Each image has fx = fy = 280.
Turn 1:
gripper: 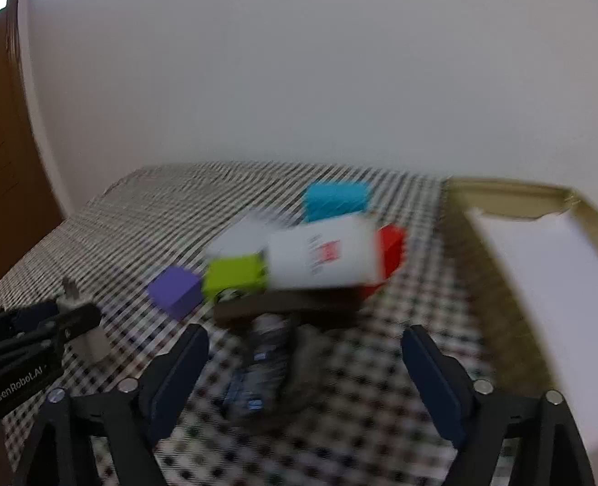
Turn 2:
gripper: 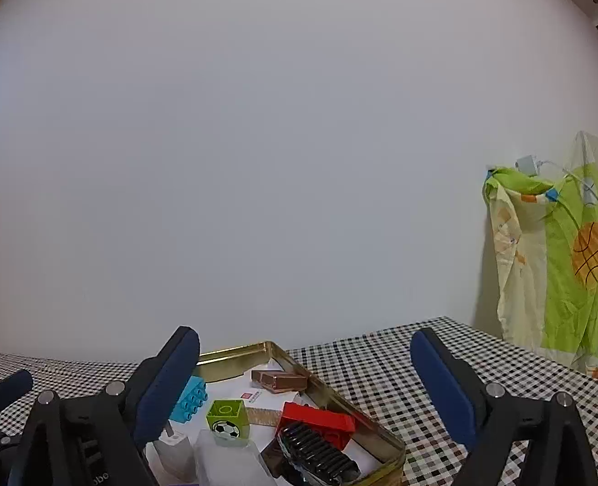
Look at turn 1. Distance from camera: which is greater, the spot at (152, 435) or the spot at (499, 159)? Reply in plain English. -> Of the pair the spot at (152, 435) and the spot at (499, 159), the one farther out is the spot at (499, 159).
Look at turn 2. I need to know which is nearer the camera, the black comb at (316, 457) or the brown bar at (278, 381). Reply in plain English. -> Checking the black comb at (316, 457) against the brown bar at (278, 381), the one with less depth is the black comb.
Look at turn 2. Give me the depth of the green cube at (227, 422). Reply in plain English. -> Measured from the camera, the green cube at (227, 422) is 21 centimetres away.
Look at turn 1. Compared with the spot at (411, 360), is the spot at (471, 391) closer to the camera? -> Yes.
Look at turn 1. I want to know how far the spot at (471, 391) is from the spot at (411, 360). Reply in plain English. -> The Euclidean distance from the spot at (471, 391) to the spot at (411, 360) measures 3 centimetres.
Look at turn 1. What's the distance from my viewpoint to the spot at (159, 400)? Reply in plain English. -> From the lens, the spot at (159, 400) is about 6 centimetres away.
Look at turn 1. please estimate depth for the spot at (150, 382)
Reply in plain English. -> Relative to the camera, the spot at (150, 382) sits at a depth of 7 centimetres.
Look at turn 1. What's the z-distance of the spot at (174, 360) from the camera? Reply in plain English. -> The distance from the camera to the spot at (174, 360) is 8 centimetres.
